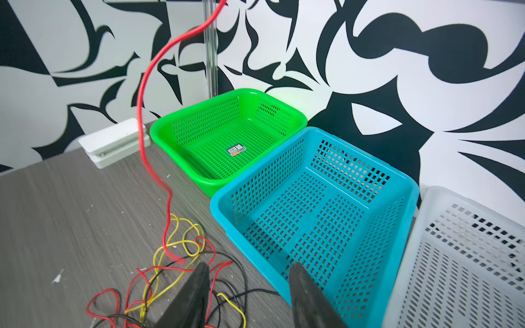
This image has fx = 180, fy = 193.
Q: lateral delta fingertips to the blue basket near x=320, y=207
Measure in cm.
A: right 15.4 cm
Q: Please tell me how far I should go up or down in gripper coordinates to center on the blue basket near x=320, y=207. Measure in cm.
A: down 18.6 cm
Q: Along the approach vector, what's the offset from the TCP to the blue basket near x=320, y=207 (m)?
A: around 0.282 m
